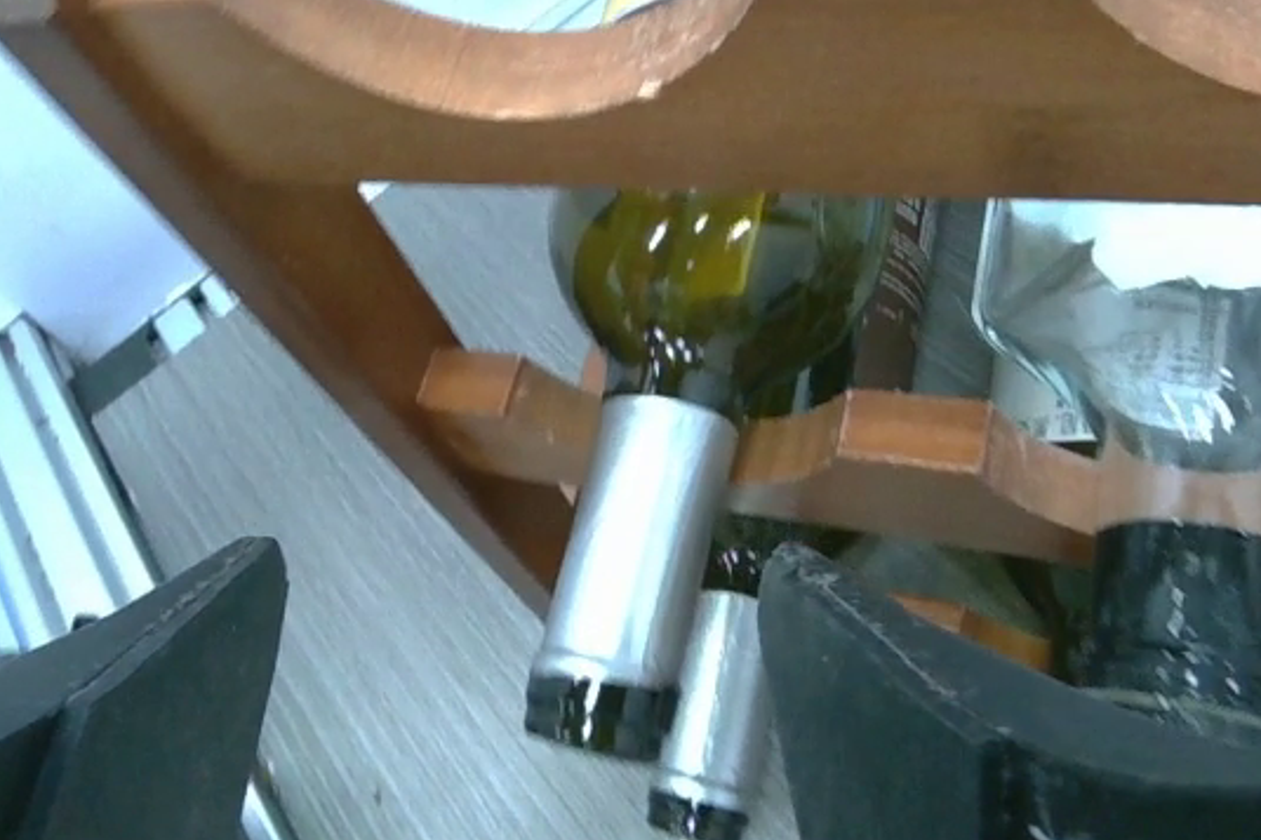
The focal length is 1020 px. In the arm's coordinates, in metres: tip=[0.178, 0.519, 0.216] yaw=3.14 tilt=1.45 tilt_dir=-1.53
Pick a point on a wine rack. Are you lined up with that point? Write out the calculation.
Wine rack: at (958, 38)
Spot straight below the gripper: (594, 669)
Gap right in the picture ≈ 0.066 m
Gap up in the picture ≈ 0.024 m
Picture right, in the arm's axes = (cos(yaw), sin(yaw)) = (cos(3.14), sin(3.14)) = (-1.000, 0.002)
Picture up, in the arm's axes = (-sin(yaw), cos(yaw)) = (-0.002, -1.000)
Move = gap right × picture right + gap up × picture up = 0.066 × (-1.000, 0.002) + 0.024 × (-0.002, -1.000) = (-0.066, -0.024) m
Goal = tip + move = (0.178, 0.519) + (-0.066, -0.024) = (0.112, 0.495) m
Length of the move = √((-0.066)² + (-0.024)²) = 0.070 m
Lined up (within 0.02 m)? 0.070 ≥ 0.02, so no
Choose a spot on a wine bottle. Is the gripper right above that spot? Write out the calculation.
Wine bottle: at (1229, 323)
Spot straight below the gripper: (594, 669)
Gap right in the picture ≈ 0.115 m
Gap up in the picture ≈ 0.041 m
Picture right, in the arm's axes = (cos(yaw), sin(yaw)) = (cos(3.14), sin(3.14)) = (-1.000, 0.002)
Picture up, in the arm's axes = (-sin(yaw), cos(yaw)) = (-0.002, -1.000)
Move = gap right × picture right + gap up × picture up = 0.115 × (-1.000, 0.002) + 0.041 × (-0.002, -1.000) = (-0.115, -0.041) m
Goal = tip + move = (0.178, 0.519) + (-0.115, -0.041) = (0.063, 0.478) m
Length of the move = √((-0.115)² + (-0.041)²) = 0.122 m
Lined up (within 0.02 m)? 0.122 ≥ 0.02, so no
